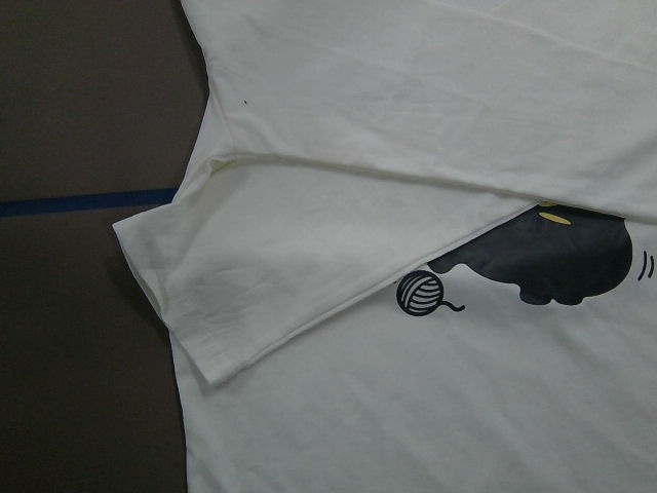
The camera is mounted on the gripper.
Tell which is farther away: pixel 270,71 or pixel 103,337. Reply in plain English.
Pixel 270,71 is more distant.

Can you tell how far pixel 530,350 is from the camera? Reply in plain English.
Maybe 31.7 centimeters.

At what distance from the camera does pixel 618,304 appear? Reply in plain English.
Pixel 618,304 sits about 33.2 centimeters away.

